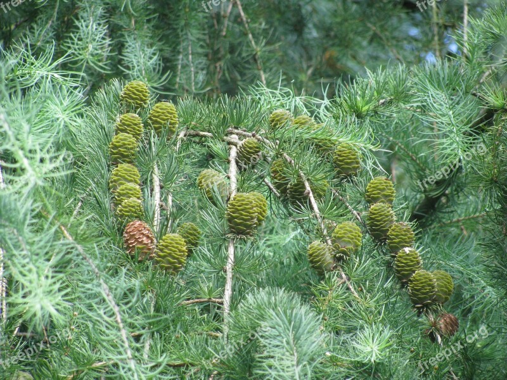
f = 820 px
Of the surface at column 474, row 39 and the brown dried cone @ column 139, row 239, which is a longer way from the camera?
surface at column 474, row 39
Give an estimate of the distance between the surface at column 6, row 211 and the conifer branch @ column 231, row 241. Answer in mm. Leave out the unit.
195
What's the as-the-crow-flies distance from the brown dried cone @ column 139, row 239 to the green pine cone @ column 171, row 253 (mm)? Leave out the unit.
26
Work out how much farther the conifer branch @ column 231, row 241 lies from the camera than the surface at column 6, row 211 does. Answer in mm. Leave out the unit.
139
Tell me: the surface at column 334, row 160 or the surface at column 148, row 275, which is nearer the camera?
surface at column 148, row 275
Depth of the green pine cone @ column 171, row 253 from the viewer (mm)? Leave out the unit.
615
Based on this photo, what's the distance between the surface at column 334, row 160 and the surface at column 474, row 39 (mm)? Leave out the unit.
222
